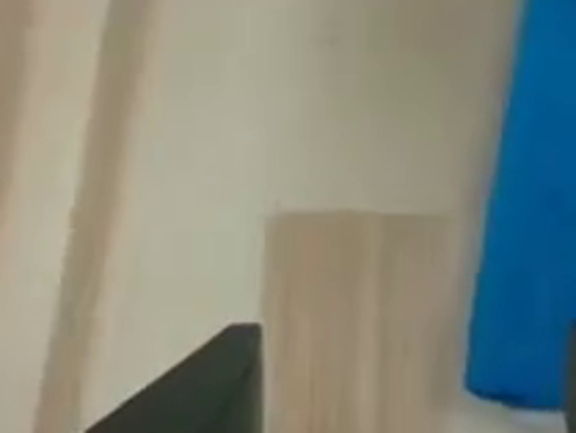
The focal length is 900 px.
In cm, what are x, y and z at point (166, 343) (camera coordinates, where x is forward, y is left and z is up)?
(18.5, 2.4, -2.6)

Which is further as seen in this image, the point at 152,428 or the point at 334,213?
the point at 334,213

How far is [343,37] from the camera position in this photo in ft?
0.675

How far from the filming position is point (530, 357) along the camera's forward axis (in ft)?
0.552

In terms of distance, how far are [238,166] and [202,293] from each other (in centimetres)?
2.9

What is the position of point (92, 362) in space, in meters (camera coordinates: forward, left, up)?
(0.185, 0.040, -0.030)

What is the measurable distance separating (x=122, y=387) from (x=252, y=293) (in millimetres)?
32

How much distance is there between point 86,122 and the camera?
0.205 metres

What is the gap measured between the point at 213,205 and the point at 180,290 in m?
0.020

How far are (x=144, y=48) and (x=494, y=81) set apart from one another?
0.081 m

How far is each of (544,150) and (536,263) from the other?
0.025 m

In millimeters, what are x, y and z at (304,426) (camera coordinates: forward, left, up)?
(176, -3, -41)

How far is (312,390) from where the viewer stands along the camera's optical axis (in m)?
0.178

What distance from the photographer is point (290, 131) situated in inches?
7.82

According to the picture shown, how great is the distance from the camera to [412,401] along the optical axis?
175mm

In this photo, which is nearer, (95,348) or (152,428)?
(152,428)

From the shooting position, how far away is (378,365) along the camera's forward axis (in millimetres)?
178

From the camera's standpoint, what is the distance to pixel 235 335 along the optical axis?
0.102 meters

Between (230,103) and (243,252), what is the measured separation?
0.117 ft

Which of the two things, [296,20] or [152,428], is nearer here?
[152,428]

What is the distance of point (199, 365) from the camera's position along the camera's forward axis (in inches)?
3.60
